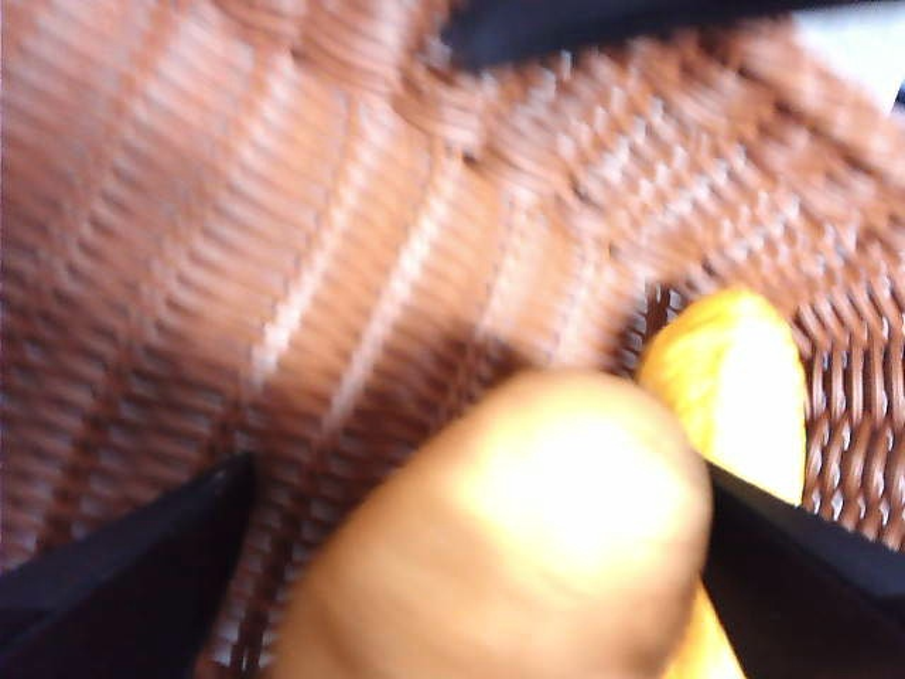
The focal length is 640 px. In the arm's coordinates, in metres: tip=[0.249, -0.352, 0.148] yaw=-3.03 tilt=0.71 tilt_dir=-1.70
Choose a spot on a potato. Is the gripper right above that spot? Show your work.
Potato: pixel (538, 566)
Going straight down, the gripper lands at: (462, 470)
Error right in the picture ≈ 0.001 m
Error up in the picture ≈ -0.018 m
Picture right, in the arm's axes = (cos(yaw), sin(yaw)) = (cos(-3.03), sin(-3.03)) = (-0.994, -0.111)
Picture up, in the arm's axes = (-sin(yaw), cos(yaw)) = (0.111, -0.994)
Move = error right * picture right + error up * picture up = 0.001 * (-0.994, -0.111) + (-0.018) * (0.111, -0.994) = (-0.003, 0.018) m
Target = tip + move = (0.249, -0.352) + (-0.003, 0.018) = (0.246, -0.334) m
Length of the move = sqrt((-0.003)^2 + 0.018^2) = 0.018 m
Lined up (within 0.02 m)? 0.018 < 0.02, so yes
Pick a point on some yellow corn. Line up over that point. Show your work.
Yellow corn: pixel (736, 384)
Going straight down, the gripper lands at: (462, 470)
Error right in the picture ≈ 0.056 m
Error up in the picture ≈ 0.018 m
Picture right, in the arm's axes = (cos(yaw), sin(yaw)) = (cos(-3.03), sin(-3.03)) = (-0.994, -0.111)
Picture up, in the arm's axes = (-sin(yaw), cos(yaw)) = (0.111, -0.994)
Move = error right * picture right + error up * picture up = 0.056 * (-0.994, -0.111) + 0.018 * (0.111, -0.994) = (-0.054, -0.024) m
Target = tip + move = (0.249, -0.352) + (-0.054, -0.024) = (0.195, -0.376) m
Length of the move = sqrt((-0.054)^2 + (-0.024)^2) = 0.059 m
Lined up to begin with (within 0.02 m)? 0.059 >= 0.02, so no
